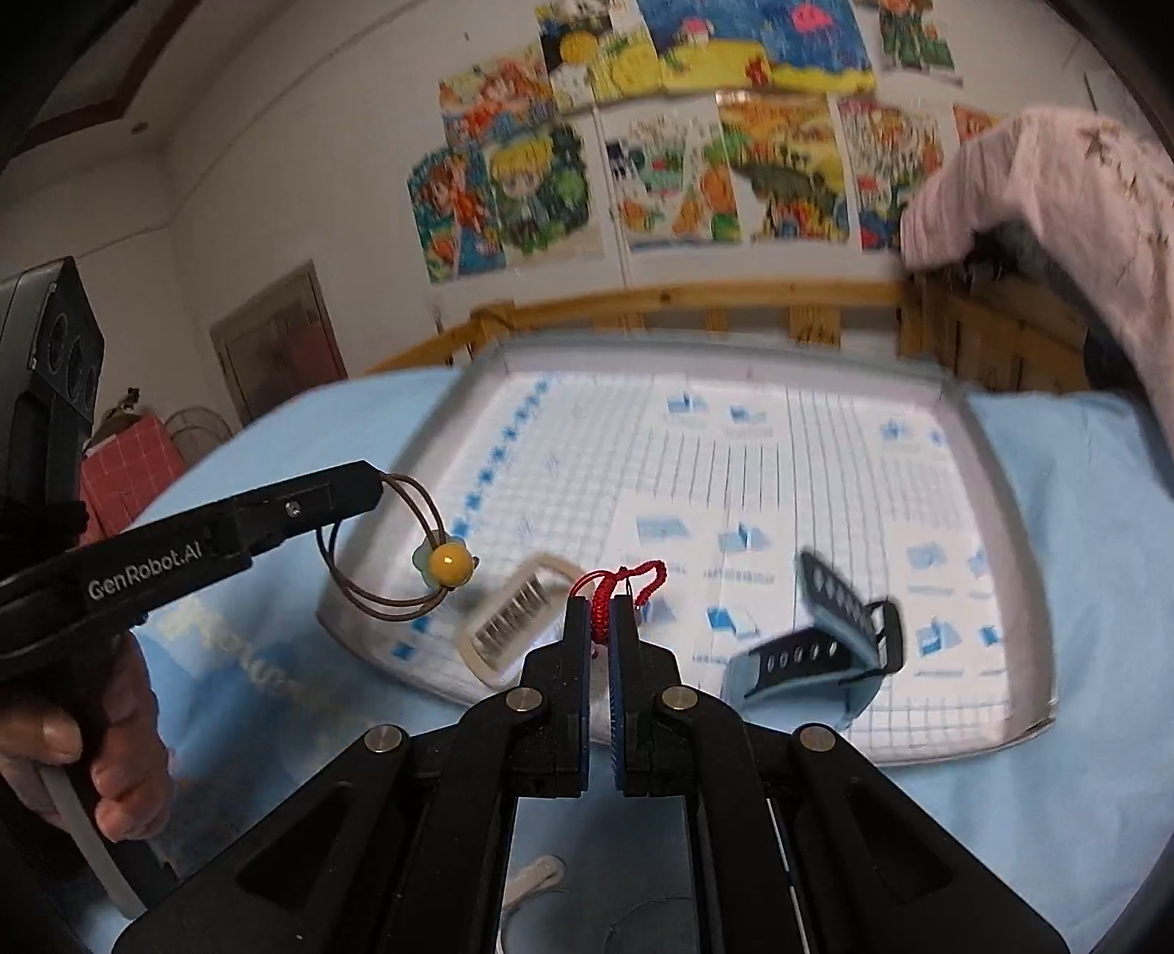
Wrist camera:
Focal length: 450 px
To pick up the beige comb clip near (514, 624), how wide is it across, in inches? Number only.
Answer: 1.1
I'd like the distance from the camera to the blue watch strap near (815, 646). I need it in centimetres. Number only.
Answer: 12.8
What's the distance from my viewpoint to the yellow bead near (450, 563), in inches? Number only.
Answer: 6.8
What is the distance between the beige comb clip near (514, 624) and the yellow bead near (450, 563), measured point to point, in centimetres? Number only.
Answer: 3.9
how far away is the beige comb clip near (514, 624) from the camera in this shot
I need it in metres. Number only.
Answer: 0.186
